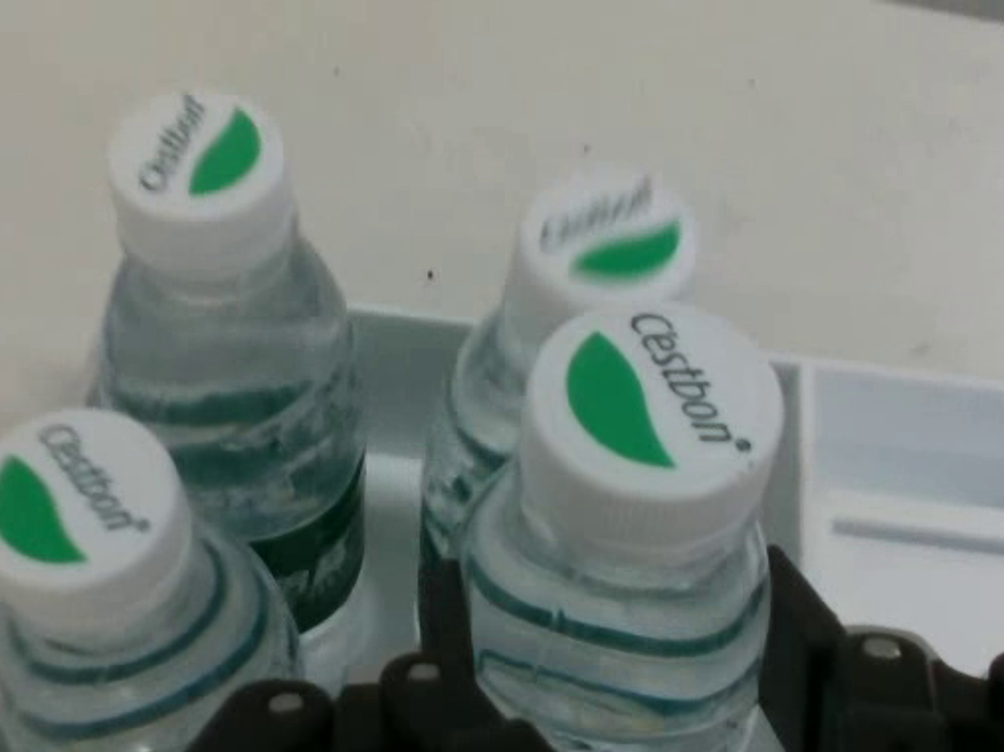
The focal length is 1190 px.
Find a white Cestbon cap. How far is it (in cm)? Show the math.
Position in the image: (654, 406)
Edges: (626, 557), (675, 302)
Size in the image = sqrt((675 - 626)^2 + (557 - 302)^2) = 260 px
Actual size: about 3.7 cm
Distance = focal length * actual size / size in the image = 1190 * 3.7 / 260 = 16.9 cm
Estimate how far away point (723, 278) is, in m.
0.446
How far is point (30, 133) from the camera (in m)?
0.478
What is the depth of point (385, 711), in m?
0.144
